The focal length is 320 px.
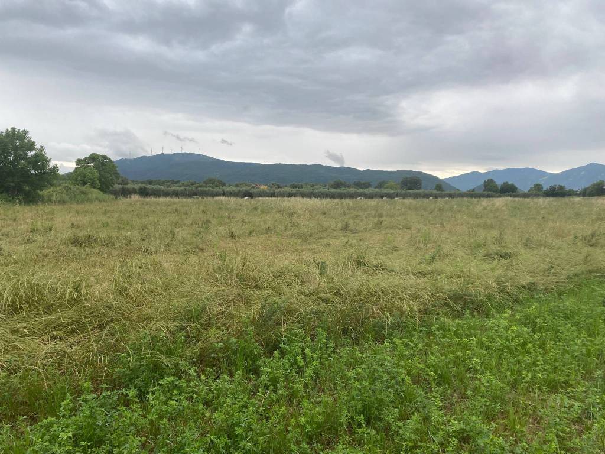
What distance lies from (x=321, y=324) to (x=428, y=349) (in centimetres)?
147

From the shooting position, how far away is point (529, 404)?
3.03 meters

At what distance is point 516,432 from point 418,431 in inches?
34.3

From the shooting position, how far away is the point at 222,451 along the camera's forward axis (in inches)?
94.8

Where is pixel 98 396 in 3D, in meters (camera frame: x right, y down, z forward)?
(-2.08, 1.72, 3.21)

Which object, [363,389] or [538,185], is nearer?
[363,389]

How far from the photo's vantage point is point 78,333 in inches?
158

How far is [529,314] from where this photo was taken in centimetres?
506

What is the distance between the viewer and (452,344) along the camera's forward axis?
4.12m

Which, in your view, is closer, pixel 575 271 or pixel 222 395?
pixel 222 395

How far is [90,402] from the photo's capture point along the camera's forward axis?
280 centimetres

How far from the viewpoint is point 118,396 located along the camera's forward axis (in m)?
3.16

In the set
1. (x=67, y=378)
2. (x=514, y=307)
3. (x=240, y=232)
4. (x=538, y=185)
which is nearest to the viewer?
(x=67, y=378)

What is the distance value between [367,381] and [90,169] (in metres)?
48.8

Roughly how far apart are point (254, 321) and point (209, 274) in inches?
81.6

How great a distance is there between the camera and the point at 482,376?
3367mm

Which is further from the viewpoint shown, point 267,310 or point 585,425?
point 267,310

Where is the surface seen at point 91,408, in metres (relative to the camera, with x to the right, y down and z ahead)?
(-1.85, 1.59, 2.76)

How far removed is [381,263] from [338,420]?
4.92m

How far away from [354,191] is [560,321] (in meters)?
46.7

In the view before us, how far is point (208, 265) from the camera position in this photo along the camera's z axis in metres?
6.74

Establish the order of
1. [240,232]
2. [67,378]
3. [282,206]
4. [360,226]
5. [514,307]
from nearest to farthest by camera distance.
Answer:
[67,378] → [514,307] → [240,232] → [360,226] → [282,206]

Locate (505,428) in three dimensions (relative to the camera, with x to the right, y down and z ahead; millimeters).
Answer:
(1805, 1790, 2805)
